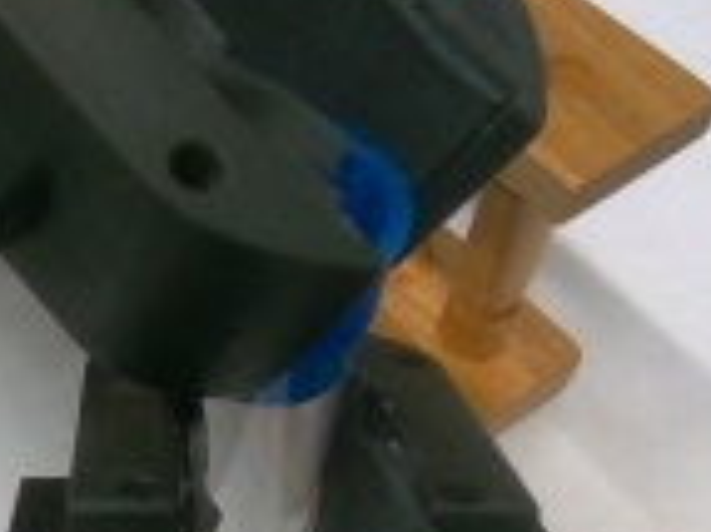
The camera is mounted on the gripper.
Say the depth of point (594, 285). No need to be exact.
27 centimeters
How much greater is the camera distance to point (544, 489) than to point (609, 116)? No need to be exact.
5 centimeters
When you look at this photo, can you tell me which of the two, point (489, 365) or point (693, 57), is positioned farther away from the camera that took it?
point (693, 57)
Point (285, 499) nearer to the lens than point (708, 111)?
yes
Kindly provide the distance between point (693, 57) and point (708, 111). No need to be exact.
15 centimeters
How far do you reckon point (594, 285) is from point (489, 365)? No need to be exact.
5 centimeters
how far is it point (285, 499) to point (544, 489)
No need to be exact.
15 centimeters
